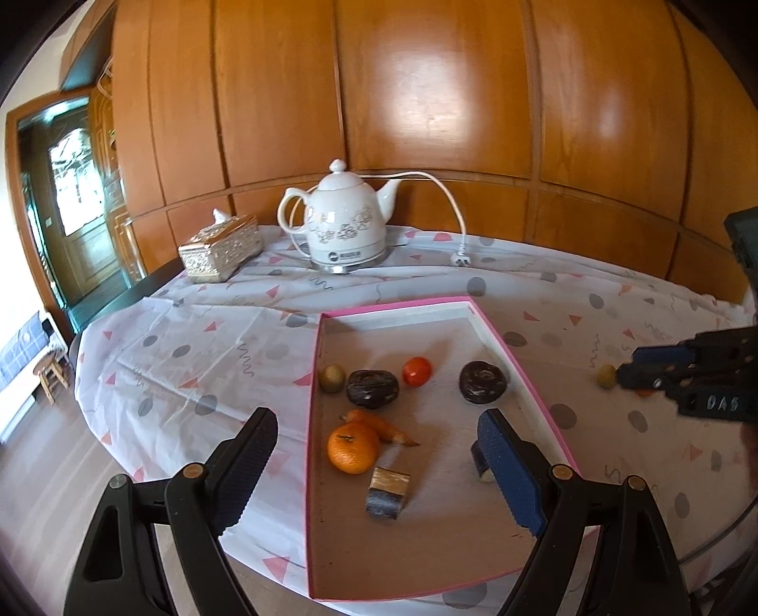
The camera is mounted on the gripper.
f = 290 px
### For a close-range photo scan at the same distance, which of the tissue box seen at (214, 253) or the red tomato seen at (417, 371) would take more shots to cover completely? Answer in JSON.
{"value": "the tissue box"}

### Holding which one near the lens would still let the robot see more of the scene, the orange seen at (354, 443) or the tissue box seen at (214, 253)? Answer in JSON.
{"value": "the orange"}

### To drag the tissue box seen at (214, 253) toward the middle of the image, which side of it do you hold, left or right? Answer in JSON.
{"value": "right"}

